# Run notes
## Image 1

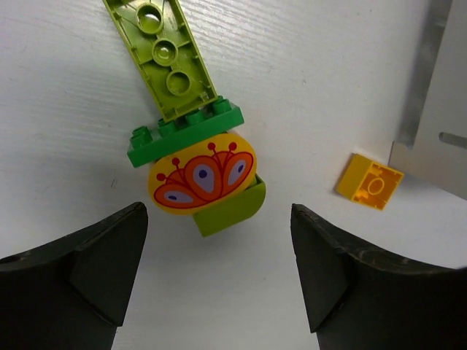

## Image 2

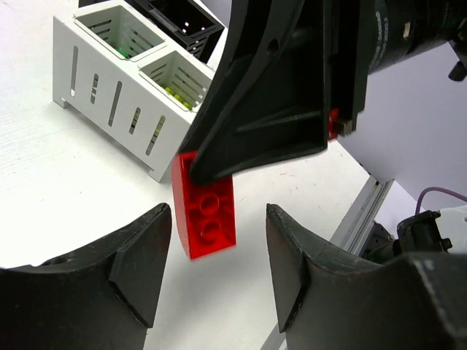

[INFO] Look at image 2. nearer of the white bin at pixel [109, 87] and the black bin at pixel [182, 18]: The white bin.
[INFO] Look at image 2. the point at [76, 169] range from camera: 36 cm.
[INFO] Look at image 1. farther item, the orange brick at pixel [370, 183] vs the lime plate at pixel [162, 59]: The orange brick.
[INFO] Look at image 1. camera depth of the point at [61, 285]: 7 cm.
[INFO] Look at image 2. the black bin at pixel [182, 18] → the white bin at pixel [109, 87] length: 21 cm.
